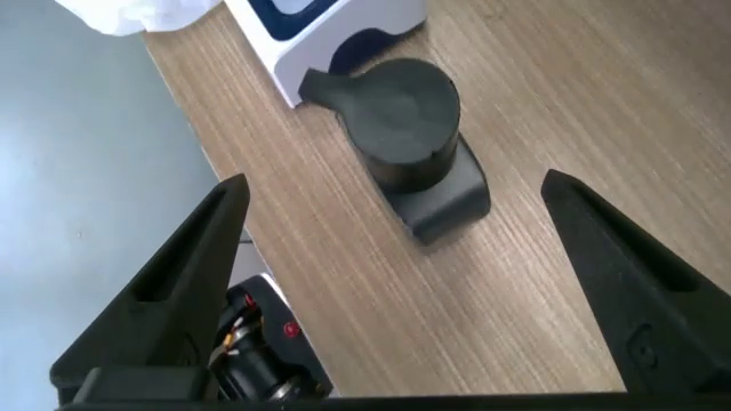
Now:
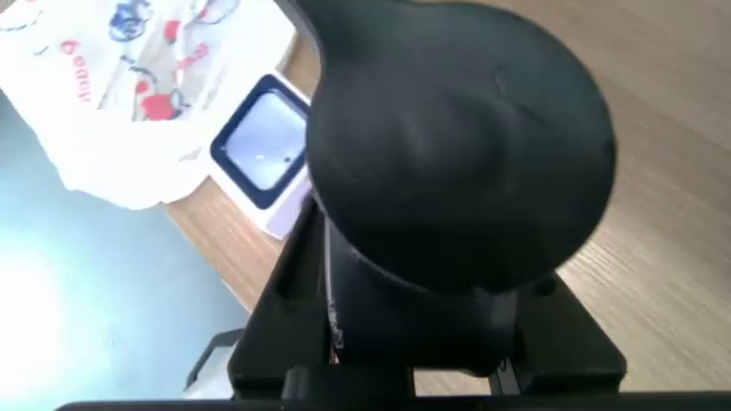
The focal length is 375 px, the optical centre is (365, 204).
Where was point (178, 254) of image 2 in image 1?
[165, 160]
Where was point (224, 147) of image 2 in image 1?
out of view
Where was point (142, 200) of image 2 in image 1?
[118, 20]
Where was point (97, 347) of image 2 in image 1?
[60, 237]
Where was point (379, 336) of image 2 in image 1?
moved
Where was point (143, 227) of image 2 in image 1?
[133, 124]
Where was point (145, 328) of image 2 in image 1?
[114, 229]
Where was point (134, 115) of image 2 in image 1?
out of view
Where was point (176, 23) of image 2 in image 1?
out of view
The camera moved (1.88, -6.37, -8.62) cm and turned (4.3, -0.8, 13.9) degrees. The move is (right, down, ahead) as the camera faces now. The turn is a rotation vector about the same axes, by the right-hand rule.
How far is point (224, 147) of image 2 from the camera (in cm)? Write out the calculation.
In image 1: out of view, so can't triangulate
Depth by eye ≈ 31.0 cm
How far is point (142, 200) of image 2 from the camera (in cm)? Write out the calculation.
In image 1: (118, 20)
Lens distortion: small
Corrected for the turn = (118, 20) rotated by (-4.3, 0.8, -13.9) degrees = (100, 116)
Shift in y = 116 − 200 = -84 px
Pixels from centre = 116 − 204 = -88 px
Depth = (focal length × move down − pixels from centre × move ahead) ÷ shift = (375 × (-6.37) − (-88) × (-8.62)) ÷ (-84) = (-2388.75 − 758.56) ÷ (-84) = -3147.31 ÷ (-84) = 37.5 cm
